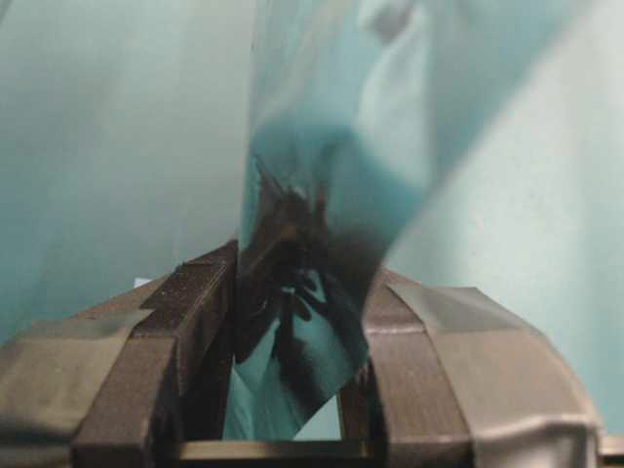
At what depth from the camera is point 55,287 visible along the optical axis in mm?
149

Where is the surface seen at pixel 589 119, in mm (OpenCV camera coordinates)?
(86, -33, 184)

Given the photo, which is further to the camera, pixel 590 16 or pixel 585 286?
pixel 590 16

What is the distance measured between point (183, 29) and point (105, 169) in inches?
2.06

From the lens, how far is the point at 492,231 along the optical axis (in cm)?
16.7

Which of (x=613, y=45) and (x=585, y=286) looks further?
(x=613, y=45)

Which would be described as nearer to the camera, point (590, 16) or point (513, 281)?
point (513, 281)

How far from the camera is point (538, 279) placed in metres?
0.163

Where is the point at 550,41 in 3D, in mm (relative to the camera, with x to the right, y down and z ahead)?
(80, -61, 199)

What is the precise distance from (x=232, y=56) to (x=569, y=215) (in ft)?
0.348

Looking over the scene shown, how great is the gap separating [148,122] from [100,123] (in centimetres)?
1.3

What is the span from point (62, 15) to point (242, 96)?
6.1cm

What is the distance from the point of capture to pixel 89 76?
0.576 ft

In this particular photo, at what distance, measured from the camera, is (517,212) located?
0.170 metres

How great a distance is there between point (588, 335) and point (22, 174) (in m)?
0.152

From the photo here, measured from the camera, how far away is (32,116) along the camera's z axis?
6.62 inches

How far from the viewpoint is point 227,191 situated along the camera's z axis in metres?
0.163

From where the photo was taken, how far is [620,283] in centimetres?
16.4

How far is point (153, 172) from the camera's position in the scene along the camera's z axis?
164 mm

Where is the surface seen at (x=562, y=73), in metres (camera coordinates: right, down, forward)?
(0.081, -0.048, 0.191)

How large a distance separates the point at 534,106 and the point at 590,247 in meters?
0.046
